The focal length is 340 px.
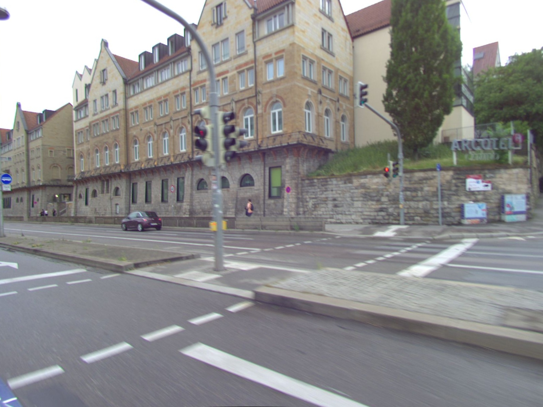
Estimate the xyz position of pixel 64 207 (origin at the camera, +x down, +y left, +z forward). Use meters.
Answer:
(0.63, 34.69, 54.87)

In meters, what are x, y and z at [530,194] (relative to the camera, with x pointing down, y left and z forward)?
(-0.48, -13.76, 18.95)

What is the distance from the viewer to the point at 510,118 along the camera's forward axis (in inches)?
1569

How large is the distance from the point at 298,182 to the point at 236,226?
535 cm

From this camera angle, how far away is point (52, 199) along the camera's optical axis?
5734 centimetres

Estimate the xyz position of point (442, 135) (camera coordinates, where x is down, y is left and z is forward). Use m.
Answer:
(-5.45, -13.96, 28.70)

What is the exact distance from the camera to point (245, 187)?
26819 mm

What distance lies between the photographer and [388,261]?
901 centimetres

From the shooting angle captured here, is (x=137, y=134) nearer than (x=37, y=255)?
No

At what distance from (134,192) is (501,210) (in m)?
34.5

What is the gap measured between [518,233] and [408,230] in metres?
4.24

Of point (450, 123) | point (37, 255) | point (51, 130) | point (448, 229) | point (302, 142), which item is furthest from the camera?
point (51, 130)

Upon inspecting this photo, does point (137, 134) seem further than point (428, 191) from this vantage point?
Yes

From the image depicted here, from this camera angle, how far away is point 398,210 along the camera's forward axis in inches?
783

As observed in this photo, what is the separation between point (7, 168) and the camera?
69769 millimetres

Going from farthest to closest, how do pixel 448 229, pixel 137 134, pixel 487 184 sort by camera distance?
pixel 137 134 → pixel 487 184 → pixel 448 229

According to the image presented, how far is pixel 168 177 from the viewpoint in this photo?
33340mm

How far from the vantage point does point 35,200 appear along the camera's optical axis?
58222 millimetres

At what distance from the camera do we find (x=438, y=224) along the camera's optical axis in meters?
18.3

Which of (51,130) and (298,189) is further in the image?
(51,130)

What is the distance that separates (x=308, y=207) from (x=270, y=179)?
3.80 metres

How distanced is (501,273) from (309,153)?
1873 centimetres

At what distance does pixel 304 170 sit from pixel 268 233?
272 inches
